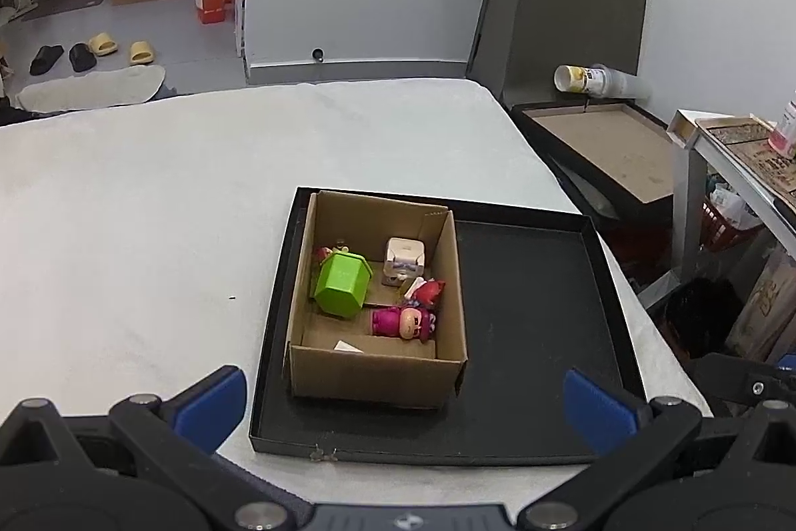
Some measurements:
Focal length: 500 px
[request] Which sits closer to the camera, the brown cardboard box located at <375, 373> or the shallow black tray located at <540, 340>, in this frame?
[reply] the brown cardboard box
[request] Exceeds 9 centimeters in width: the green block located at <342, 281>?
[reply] no
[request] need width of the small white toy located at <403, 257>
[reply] 4.4 centimeters
